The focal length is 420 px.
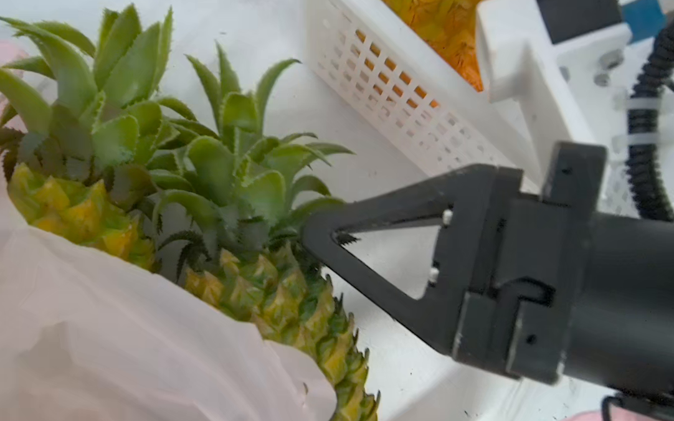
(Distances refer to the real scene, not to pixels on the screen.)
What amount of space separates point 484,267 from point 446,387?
147 millimetres

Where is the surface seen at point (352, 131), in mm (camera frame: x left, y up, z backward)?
(-9, 49, -297)

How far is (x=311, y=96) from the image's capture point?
296 mm

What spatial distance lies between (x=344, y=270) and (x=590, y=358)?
0.276 feet

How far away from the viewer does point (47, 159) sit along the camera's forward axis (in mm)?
153

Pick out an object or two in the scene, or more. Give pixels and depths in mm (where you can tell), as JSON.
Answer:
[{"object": "white basket", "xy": [380, 76], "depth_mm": 245}, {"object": "pineapple", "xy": [281, 291]}]

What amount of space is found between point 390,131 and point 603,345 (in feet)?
0.58

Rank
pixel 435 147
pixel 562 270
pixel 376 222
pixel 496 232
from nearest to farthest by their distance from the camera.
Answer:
pixel 562 270 < pixel 496 232 < pixel 376 222 < pixel 435 147

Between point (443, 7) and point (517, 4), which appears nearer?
point (517, 4)

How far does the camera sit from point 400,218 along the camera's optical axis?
0.17 metres

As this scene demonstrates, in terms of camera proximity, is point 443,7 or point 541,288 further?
point 443,7

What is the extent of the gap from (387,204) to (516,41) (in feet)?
0.24

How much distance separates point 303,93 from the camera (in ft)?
0.97

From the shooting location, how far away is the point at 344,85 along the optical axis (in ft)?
0.92

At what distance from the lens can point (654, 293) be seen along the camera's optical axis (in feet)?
0.43

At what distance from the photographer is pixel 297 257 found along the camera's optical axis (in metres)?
0.19

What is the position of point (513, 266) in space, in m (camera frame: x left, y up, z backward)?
(-0.052, -0.016, -0.130)

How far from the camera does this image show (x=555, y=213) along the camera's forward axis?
0.13m
